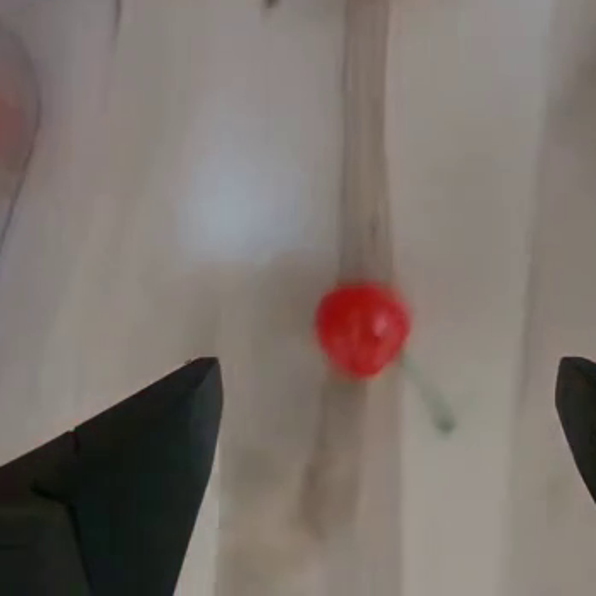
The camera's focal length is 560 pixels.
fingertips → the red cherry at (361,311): 4.0 centimetres
